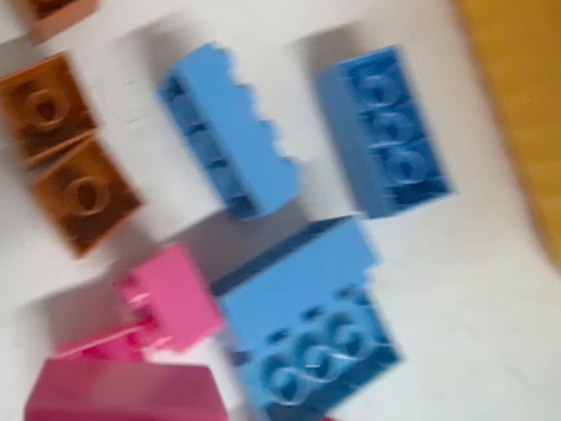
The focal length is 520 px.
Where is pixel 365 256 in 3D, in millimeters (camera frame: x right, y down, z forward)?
(28, 15, 217)

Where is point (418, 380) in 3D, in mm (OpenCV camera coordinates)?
(53, 66, 258)

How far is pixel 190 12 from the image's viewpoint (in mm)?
230

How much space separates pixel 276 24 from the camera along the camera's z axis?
24.8cm

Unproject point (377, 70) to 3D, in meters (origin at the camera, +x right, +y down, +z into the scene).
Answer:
(0.039, -0.059, 0.250)

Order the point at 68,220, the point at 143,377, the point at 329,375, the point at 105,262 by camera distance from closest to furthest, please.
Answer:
the point at 143,377 → the point at 68,220 → the point at 105,262 → the point at 329,375

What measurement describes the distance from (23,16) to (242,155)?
100mm

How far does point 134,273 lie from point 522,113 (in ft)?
0.635

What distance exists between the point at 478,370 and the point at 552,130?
0.102m

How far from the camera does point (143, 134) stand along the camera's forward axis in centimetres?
21.4

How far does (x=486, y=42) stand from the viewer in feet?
0.918

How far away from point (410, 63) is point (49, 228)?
18.8 cm

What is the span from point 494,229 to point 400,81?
0.276 ft

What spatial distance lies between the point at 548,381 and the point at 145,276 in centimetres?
19.9

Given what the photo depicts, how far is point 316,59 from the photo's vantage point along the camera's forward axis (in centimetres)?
25.5

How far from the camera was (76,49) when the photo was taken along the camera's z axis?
204 mm

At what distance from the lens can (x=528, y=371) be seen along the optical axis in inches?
11.19

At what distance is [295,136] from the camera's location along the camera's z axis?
246 millimetres

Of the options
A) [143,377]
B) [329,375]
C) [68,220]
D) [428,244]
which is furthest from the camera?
[428,244]

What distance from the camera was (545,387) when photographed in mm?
287

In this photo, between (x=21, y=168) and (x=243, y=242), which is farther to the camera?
(x=243, y=242)

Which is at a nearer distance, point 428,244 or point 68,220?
point 68,220
